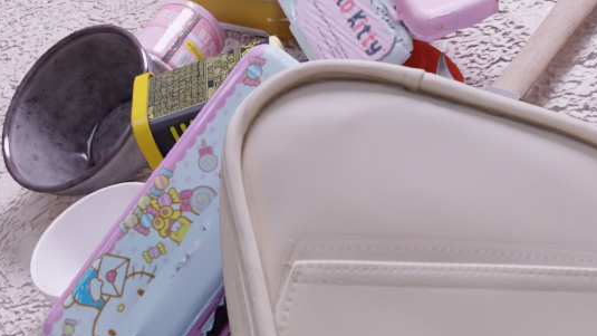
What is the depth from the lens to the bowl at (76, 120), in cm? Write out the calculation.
Edge pixels: (83, 28), (83, 196)
Actual size across the view ~ 13.5 cm
Apparent size = 196 - 28 = 168 px
Focal length ~ 1020 px
Distance from the camera = focal length * actual size / apparent size = 1020 * 13.5 / 168 = 82.0 cm
